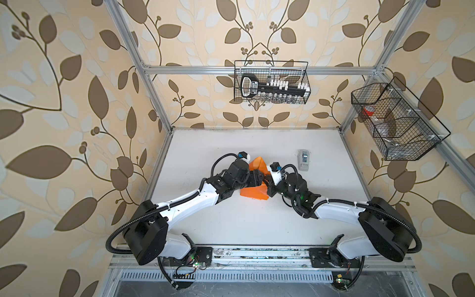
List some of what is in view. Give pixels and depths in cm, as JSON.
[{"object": "red capped clear bottle", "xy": [369, 112], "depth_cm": 89.8}, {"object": "aluminium frame post", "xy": [169, 126], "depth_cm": 124.1}, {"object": "grey tape dispenser", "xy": [303, 155], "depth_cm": 101.9}]
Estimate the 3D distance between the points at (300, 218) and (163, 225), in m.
0.46
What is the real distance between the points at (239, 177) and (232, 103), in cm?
60.1
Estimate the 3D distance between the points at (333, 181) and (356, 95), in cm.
45.1
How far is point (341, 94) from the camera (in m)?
1.05
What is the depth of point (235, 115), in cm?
118.5
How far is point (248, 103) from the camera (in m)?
1.11
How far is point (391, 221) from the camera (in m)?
0.47
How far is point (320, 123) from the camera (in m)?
1.24
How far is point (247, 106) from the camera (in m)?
1.13
